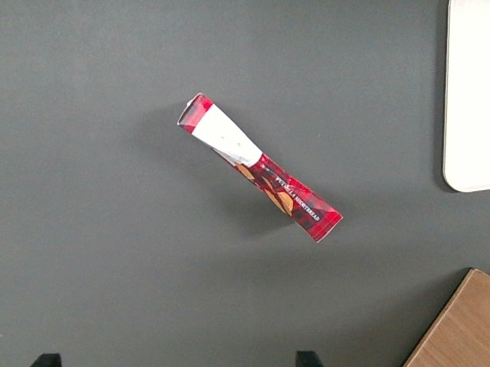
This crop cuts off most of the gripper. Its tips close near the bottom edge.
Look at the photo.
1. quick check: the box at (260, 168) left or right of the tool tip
right
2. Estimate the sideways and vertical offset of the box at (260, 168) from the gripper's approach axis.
7.2 cm right, 7.2 cm up
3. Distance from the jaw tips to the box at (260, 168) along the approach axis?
27.6 cm
